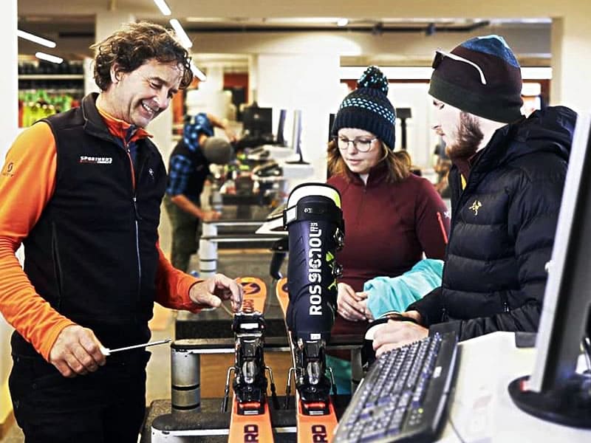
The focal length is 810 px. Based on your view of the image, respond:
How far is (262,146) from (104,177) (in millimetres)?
4873

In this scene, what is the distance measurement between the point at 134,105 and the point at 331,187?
1.81 feet

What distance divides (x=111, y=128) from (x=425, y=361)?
1.07m

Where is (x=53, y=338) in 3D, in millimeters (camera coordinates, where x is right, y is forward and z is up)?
(-485, 1620, -235)

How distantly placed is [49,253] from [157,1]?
5.38m

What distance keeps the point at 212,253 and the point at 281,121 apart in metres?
1.95

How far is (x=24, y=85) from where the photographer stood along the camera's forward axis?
8844 mm

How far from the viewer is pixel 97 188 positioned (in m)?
1.83

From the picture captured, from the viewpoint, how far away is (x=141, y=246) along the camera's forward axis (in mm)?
1907

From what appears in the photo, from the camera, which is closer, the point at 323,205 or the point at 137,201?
the point at 323,205

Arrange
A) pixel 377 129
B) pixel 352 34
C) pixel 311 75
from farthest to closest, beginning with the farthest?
pixel 352 34 → pixel 311 75 → pixel 377 129

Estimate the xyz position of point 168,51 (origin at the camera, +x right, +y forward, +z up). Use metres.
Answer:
(-0.30, 1.88, 0.40)

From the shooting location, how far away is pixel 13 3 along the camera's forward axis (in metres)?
3.94

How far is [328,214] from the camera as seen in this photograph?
1514mm

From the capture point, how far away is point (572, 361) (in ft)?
3.16

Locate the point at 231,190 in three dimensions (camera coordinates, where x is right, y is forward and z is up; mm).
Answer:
(-591, 7469, 283)

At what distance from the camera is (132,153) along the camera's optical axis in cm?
197

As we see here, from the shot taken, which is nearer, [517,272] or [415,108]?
[517,272]

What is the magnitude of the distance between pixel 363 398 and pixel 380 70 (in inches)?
66.9

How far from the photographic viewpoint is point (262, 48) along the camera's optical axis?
11.3 meters

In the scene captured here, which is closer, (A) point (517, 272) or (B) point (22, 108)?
(A) point (517, 272)

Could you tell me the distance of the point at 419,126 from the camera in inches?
434

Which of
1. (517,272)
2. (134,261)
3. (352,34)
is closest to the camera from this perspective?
(517,272)
